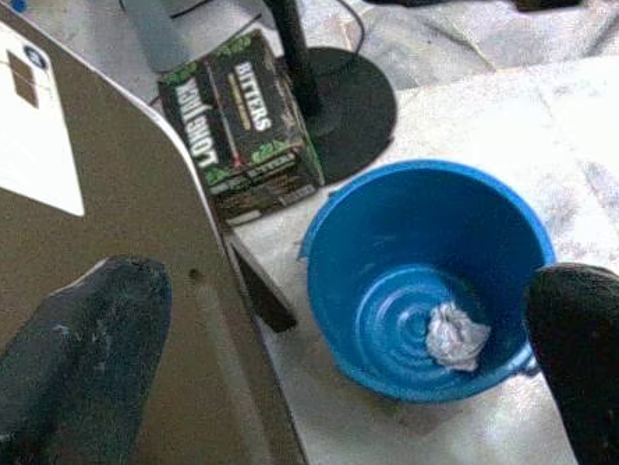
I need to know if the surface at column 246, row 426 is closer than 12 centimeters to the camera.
no

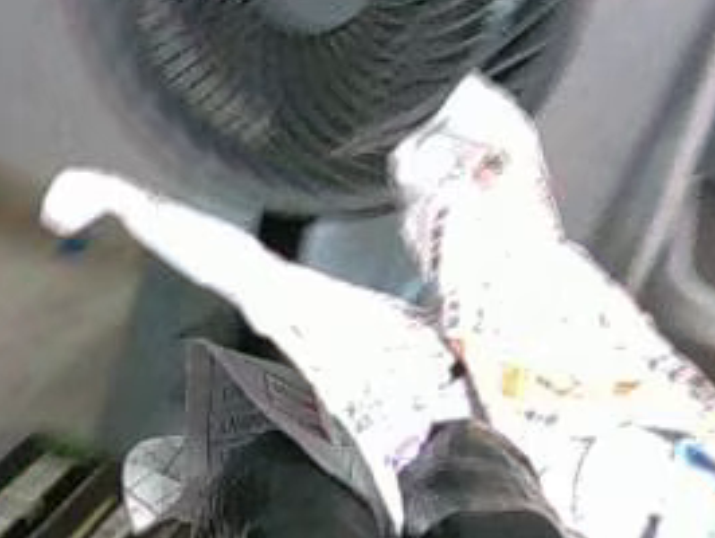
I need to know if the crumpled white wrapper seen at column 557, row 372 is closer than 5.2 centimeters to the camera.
no

